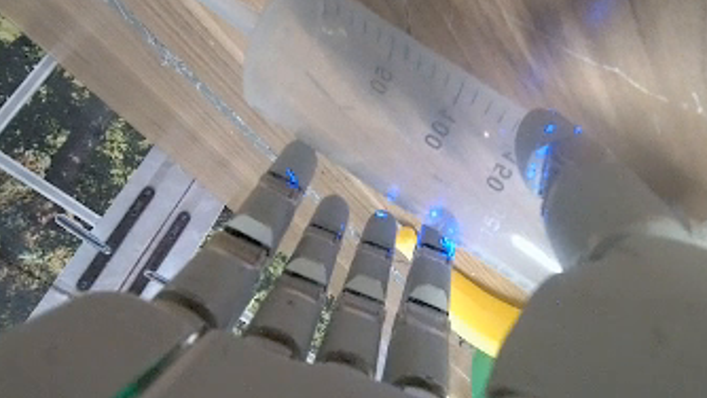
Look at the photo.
What's the depth to the spot at [147, 43]?
0.345 m
How far does the spot at [447, 22] lie from the point of view of this shot?
0.174 m
What's the length of the vector from the spot at [447, 22] to the spot at [117, 208]?
0.476 m
The spot at [32, 210] is how far from the camera?
0.503 m
What's the camera's distance to the spot at [117, 208]?
0.544 m
In the actual world, the spot at [111, 219] is how far from the spot at [147, 43]?
0.261 m
